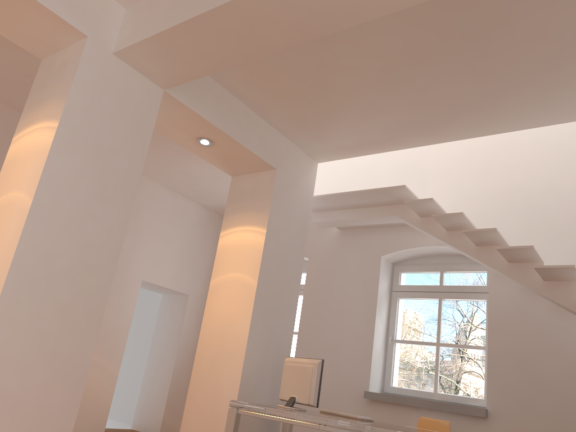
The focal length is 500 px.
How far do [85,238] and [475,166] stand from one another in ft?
14.8

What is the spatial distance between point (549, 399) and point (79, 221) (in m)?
4.42

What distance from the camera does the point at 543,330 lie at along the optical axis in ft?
16.2

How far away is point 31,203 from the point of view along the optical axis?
308 centimetres

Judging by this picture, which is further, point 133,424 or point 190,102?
point 133,424

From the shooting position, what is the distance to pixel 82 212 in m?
3.35

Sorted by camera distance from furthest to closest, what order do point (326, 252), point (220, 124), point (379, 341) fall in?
point (326, 252) > point (379, 341) > point (220, 124)

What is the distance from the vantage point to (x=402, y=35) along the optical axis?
357 cm

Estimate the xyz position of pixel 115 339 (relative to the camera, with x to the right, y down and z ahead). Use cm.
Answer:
(-224, 160, 647)

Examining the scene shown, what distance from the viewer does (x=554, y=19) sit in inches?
127

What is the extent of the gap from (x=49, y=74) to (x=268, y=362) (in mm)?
3117

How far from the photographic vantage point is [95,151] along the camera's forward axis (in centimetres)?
347

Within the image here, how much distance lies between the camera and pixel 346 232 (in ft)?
22.0

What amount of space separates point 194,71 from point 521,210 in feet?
12.6

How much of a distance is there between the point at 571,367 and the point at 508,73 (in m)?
2.84

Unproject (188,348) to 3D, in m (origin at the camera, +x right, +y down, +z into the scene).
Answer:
(-1.49, 1.98, 7.44)

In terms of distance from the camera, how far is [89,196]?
3.40m

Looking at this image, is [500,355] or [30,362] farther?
[500,355]

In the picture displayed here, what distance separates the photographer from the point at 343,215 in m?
5.99

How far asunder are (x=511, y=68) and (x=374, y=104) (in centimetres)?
116

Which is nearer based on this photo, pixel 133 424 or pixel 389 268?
pixel 389 268

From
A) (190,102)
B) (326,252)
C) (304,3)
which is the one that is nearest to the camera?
(304,3)

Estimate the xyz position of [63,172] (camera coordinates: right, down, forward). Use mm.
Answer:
(-1469, -281, 3261)
